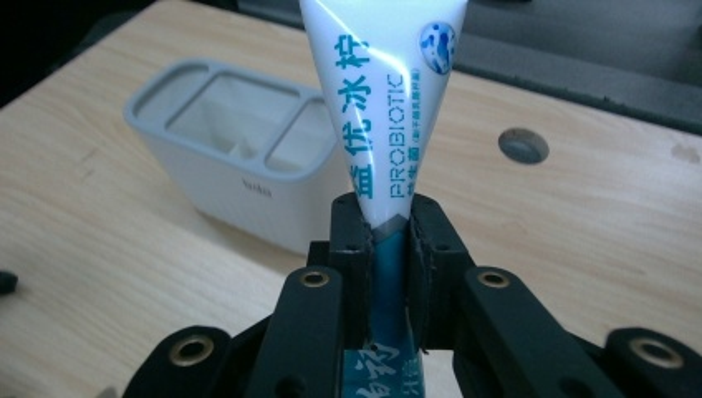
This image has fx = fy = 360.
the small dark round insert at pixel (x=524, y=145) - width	1.9in
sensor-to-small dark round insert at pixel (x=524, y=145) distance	14.3in
